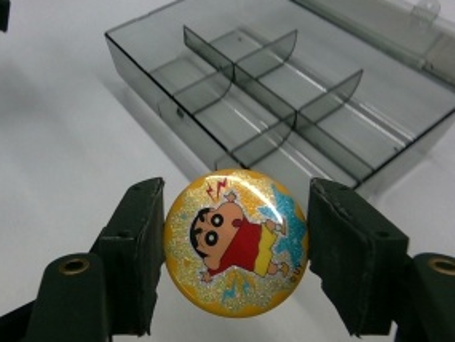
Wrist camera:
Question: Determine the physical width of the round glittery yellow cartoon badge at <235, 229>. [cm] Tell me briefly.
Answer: Roughly 3.6cm.

